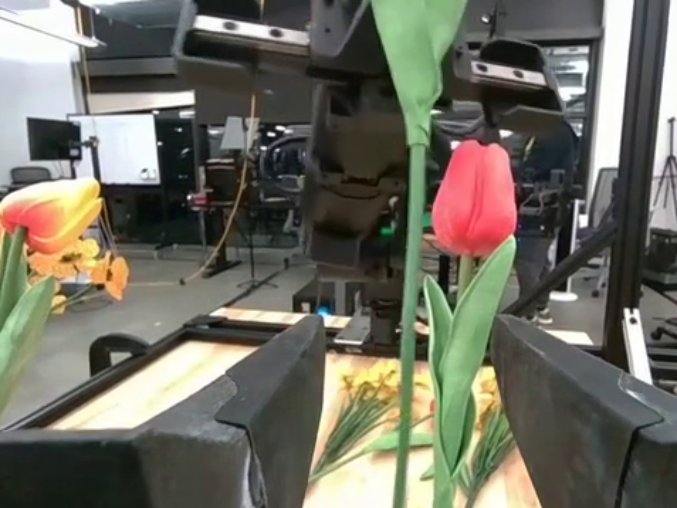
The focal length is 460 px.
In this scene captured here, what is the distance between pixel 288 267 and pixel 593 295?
294.2 centimetres

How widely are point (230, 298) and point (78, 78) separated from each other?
312.7 cm

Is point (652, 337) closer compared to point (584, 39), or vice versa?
point (652, 337)

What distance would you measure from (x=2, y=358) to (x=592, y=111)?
5186 mm

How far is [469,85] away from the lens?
232 millimetres

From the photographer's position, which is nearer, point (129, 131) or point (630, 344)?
point (630, 344)

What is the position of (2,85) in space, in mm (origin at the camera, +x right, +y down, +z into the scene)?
(-3004, -1506, 4286)

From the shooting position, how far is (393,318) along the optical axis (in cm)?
76.8

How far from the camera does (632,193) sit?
624mm

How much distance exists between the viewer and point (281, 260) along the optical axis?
503.5cm

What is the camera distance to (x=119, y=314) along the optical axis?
3.675 meters

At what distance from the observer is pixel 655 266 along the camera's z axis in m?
3.479

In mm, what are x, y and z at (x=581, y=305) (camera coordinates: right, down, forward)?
(1998, 426, 3646)

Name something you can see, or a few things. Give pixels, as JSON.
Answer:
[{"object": "stem", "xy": [413, 268]}]

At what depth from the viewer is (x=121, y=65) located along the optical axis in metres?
5.066

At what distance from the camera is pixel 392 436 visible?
52.7 cm

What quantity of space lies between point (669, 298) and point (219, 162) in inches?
161.30

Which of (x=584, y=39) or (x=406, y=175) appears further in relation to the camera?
(x=584, y=39)
